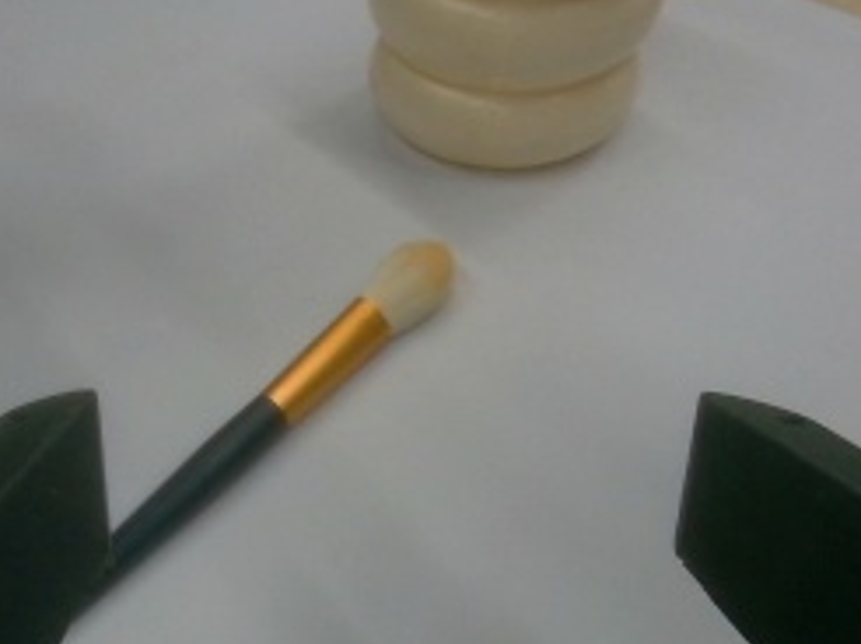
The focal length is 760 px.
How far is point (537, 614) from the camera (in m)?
0.183
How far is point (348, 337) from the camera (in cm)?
22.5
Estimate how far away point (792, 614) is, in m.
0.079
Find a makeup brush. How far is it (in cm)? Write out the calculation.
Position in the image: (407, 292)
Endpoints: (111, 583), (447, 247)
Apparent size = sqrt((447 - 111)^2 + (583 - 247)^2) = 475 px
Physical size: about 13.9 cm
Distance = focal length * physical size / apparent size = 760 * 13.9 / 475 = 22.2 cm
